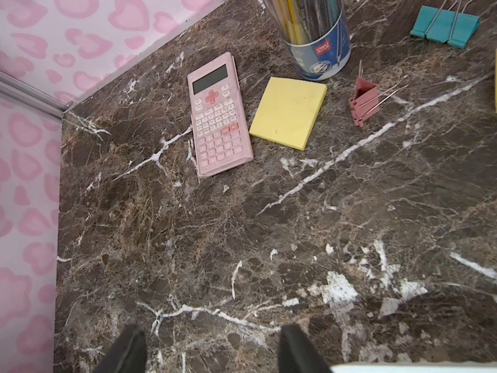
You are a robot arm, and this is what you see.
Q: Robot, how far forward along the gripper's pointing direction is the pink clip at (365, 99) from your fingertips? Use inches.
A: 8.9 inches.
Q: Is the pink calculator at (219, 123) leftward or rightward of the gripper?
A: Right.
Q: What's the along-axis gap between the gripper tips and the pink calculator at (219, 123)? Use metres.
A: 0.329 metres.
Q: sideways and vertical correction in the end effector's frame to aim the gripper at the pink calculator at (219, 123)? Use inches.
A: Right: 0.4 inches, down: 1.5 inches.
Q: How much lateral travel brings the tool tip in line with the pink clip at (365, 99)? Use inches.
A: Right: 6.0 inches.
